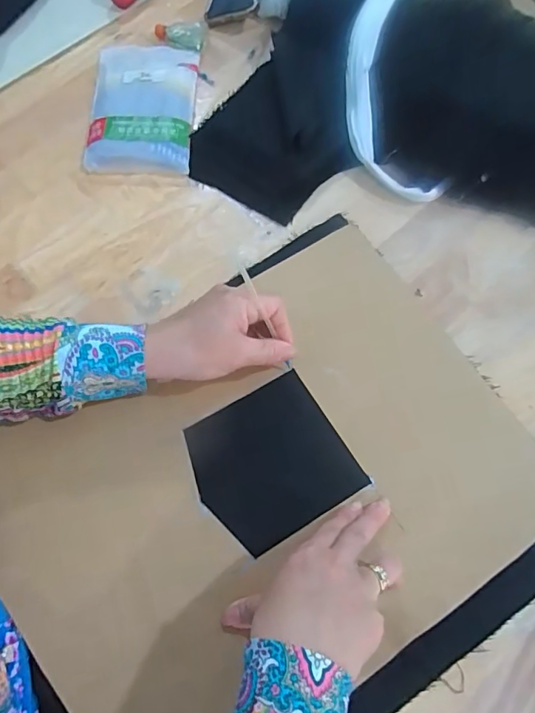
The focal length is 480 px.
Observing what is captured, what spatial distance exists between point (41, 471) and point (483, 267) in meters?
0.44

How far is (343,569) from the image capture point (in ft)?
1.01

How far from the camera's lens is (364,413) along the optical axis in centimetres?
41.6

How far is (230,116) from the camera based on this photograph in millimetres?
515

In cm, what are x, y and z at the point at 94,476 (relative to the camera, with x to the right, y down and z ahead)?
(-14.4, 9.8, 37.8)

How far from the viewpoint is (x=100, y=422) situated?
1.296 feet

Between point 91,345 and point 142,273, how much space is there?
15.0 centimetres

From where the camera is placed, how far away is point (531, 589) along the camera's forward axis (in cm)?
37.3

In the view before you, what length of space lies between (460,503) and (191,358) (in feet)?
0.78

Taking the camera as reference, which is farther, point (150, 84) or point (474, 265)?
point (150, 84)

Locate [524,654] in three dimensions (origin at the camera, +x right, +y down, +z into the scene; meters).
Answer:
(0.186, 0.220, 0.360)

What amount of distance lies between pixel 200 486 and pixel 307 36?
471 mm

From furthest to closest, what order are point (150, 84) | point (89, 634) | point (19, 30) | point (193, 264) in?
point (19, 30) → point (150, 84) → point (193, 264) → point (89, 634)

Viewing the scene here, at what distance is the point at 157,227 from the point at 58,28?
0.32m

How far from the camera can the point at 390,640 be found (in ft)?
1.15

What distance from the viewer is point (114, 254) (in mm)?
476

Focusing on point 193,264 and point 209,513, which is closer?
point 209,513

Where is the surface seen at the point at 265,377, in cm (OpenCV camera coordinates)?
(-0.5, 1.9, 42.0)

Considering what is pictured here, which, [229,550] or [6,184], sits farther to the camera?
[6,184]

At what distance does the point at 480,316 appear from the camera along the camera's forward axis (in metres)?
0.46

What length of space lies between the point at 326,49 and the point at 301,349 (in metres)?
0.32

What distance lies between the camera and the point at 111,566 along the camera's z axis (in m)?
0.36

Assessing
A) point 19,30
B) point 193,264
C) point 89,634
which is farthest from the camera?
point 19,30
